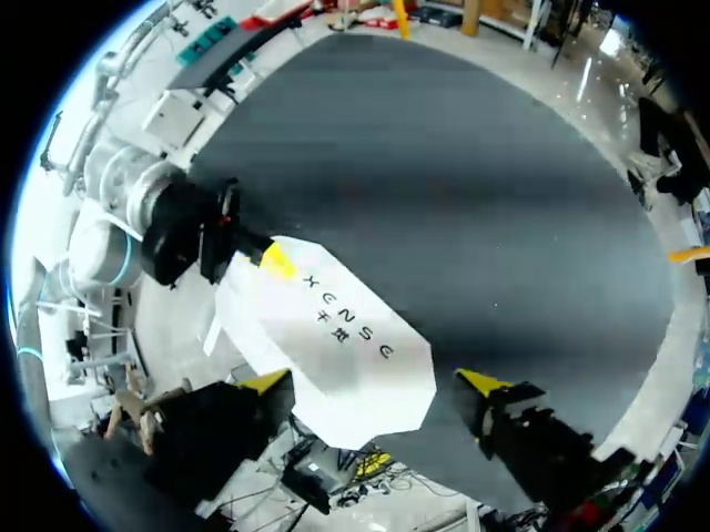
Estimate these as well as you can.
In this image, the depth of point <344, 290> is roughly 276 mm.
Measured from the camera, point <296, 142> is 357 mm away.
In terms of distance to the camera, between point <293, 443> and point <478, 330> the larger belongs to point <293, 443>.
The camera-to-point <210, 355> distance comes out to 1362 mm.
